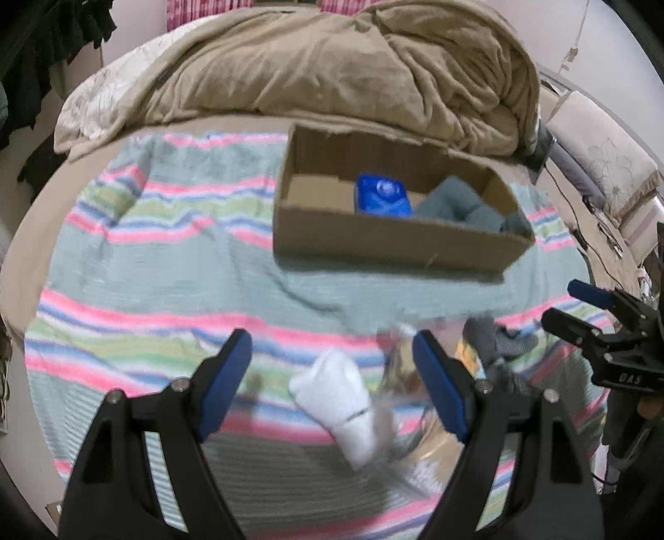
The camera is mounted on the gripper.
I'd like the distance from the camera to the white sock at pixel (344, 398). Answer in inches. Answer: Approximately 6 inches.
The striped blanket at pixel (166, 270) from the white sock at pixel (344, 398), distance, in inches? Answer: The distance is about 7 inches.
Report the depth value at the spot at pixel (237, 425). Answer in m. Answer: I'd estimate 0.12 metres.
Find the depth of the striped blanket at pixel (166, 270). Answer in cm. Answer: Depth: 20 centimetres.
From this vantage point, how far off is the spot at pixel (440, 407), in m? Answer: Estimated at 0.08 metres.
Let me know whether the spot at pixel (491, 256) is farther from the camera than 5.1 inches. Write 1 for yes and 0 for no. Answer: 1
